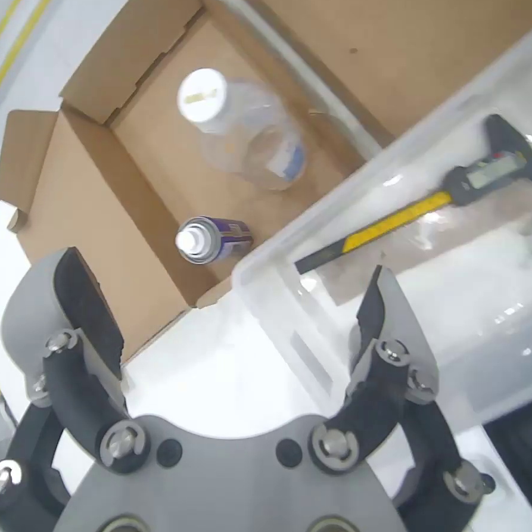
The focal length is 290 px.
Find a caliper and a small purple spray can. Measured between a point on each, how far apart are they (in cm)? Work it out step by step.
Caliper: pixel (419, 204), depth ≈ 26.4 cm
Small purple spray can: pixel (211, 239), depth ≈ 26.0 cm
Gap across the image ≈ 19.9 cm
Depth gap = 26.4 − 26.0 = 0.4 cm
Distance = √(gap across the image² + depth gap²) = √(19.9² + 0.4²) = 19.9 cm
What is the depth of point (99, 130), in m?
0.389
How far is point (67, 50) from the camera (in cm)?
157.0
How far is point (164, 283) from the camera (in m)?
0.313
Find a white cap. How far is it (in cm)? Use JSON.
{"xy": [202, 96], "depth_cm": 15.5}
